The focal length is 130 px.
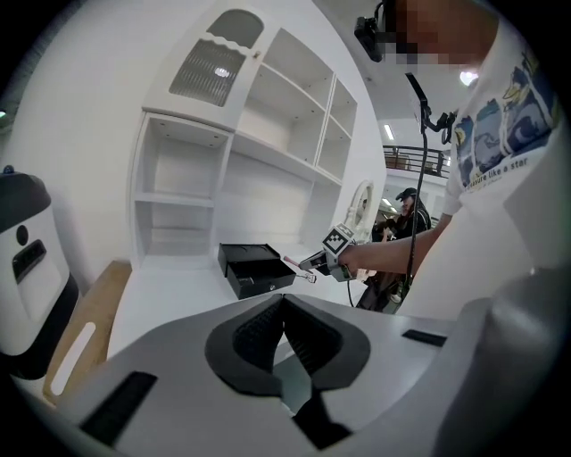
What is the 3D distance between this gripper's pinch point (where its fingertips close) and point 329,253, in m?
0.273

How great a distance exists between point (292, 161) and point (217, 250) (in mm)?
567

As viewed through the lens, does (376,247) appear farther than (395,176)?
No

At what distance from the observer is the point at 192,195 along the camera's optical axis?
1.758 feet

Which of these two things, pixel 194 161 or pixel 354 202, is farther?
pixel 354 202

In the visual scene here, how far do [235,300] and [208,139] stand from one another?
57.5 cm

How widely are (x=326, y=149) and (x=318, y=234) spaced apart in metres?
0.617

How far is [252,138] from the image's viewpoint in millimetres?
412

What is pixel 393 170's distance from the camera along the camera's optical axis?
10.322 ft

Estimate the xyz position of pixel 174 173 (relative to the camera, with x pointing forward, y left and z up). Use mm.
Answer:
(475, 477, 246)

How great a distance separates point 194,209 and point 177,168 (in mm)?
203

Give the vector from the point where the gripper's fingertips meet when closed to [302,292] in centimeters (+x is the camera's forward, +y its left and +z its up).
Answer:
(39.0, -7.2, -19.7)

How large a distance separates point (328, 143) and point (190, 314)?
1.159 meters

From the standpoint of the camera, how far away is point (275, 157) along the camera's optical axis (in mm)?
579

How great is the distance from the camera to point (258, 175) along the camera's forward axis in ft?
2.359

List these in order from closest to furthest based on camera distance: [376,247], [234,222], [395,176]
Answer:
[376,247] < [234,222] < [395,176]

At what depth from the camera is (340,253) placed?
0.346 meters

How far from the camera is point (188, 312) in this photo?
0.275 metres

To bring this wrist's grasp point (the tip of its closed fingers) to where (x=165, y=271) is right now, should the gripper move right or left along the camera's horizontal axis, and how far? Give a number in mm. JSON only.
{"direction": "left", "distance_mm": 418}

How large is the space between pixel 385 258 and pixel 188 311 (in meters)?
0.531

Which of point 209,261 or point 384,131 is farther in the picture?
point 384,131

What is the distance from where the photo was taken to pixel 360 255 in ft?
1.069

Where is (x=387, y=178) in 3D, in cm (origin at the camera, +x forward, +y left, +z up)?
(336.2, -320.6, 153.6)

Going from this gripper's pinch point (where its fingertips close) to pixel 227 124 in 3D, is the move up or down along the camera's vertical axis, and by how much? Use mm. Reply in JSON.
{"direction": "up", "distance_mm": 379}

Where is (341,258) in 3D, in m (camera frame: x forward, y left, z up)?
(0.350, -0.162, -0.081)

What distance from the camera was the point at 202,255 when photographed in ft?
1.760

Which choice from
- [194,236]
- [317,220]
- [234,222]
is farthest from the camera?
[317,220]
